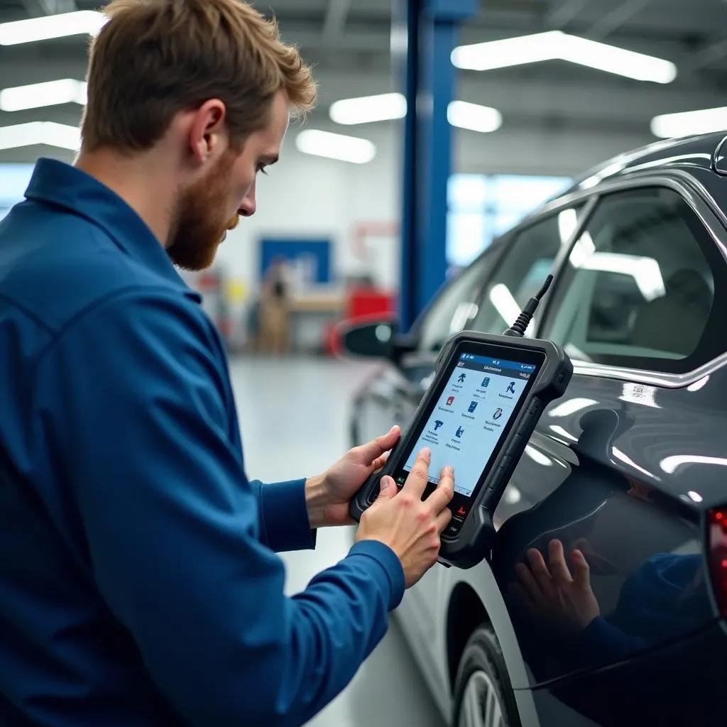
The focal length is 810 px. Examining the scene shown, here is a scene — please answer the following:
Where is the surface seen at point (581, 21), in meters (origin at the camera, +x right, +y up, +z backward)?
(3.01, 4.73, -11.21)

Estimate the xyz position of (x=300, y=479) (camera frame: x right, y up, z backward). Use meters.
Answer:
(-0.11, -0.20, -1.40)

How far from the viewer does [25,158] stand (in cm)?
1722

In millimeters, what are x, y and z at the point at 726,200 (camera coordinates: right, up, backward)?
(597, 268, -1334)

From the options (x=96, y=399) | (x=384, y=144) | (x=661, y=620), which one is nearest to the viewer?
(x=96, y=399)

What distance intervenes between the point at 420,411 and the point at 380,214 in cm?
1735

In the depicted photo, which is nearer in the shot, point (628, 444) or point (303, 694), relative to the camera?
point (303, 694)

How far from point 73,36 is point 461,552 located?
41.7ft

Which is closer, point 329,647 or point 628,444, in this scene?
point 329,647

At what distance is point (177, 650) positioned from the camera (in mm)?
802

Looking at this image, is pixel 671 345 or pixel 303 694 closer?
pixel 303 694

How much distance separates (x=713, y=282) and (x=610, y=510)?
50 centimetres

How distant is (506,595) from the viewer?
126cm

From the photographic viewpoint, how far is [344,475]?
4.57 feet

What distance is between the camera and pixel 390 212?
18.6 m

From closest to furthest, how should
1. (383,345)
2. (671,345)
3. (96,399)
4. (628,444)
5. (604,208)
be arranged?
(96,399) < (628,444) < (671,345) < (604,208) < (383,345)

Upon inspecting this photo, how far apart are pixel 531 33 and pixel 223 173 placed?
38.8ft

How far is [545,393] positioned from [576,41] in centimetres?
1098

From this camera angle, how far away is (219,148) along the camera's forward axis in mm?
984

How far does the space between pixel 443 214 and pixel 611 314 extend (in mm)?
3864

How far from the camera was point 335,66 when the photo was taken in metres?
13.7

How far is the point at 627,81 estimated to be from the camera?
49.2ft

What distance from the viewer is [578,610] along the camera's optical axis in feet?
3.54
